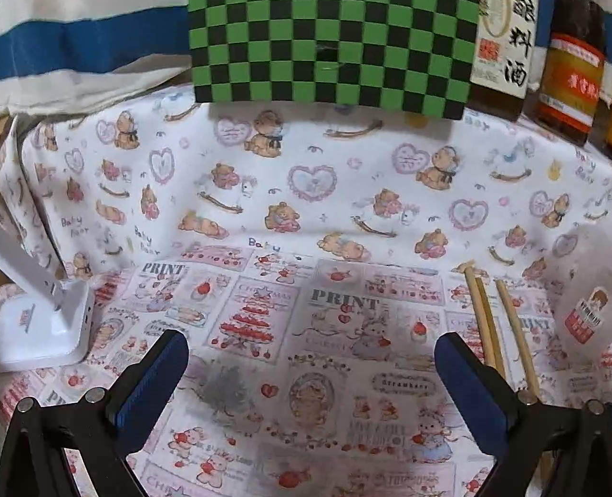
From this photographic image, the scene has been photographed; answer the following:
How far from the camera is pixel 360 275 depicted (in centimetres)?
24.9

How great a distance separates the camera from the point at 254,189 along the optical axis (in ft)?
0.748

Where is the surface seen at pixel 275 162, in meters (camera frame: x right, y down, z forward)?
(-0.023, -0.064, 0.211)

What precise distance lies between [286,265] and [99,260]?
256 millimetres

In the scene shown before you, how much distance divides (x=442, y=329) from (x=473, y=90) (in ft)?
0.625

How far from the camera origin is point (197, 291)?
0.230 meters

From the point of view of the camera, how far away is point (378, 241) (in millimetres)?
247

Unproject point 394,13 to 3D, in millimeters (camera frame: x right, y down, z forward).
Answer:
(48, -128, 115)

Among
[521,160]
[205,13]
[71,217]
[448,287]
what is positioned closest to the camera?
[205,13]

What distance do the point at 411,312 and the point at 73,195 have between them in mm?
379

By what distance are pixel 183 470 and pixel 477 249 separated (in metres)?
0.282

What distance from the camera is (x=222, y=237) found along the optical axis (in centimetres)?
26.5

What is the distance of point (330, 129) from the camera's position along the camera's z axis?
0.189m

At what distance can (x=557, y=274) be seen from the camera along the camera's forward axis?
233 mm

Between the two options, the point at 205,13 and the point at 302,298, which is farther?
the point at 302,298

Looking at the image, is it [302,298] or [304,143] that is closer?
[304,143]

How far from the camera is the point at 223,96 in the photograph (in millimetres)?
163

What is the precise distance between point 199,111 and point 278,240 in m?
0.129

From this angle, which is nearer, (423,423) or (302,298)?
(423,423)

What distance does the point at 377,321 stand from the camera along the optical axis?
0.692ft

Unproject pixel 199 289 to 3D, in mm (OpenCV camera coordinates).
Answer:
(-89, 34, 232)

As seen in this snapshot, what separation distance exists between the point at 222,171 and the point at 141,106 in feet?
0.307

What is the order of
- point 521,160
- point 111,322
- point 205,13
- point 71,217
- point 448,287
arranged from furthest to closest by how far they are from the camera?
point 71,217
point 448,287
point 111,322
point 521,160
point 205,13
